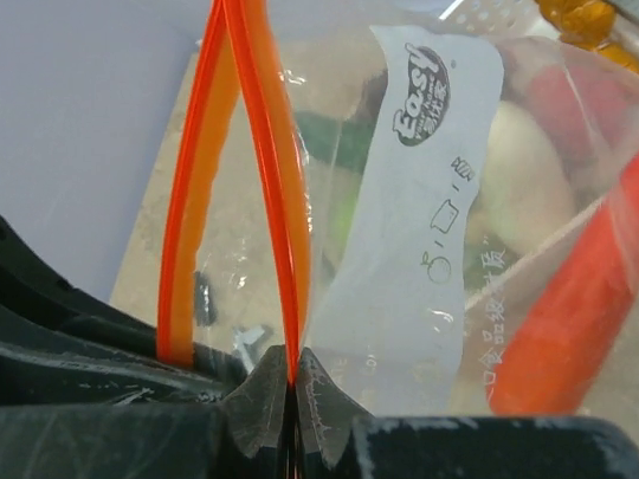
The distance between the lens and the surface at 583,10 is 33.6cm.
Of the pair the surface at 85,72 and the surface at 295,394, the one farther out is the surface at 85,72.
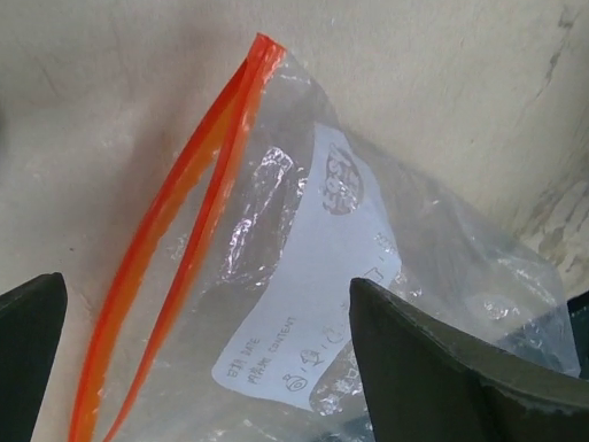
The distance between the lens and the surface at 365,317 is 13.3cm.
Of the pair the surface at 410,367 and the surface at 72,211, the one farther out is the surface at 72,211.
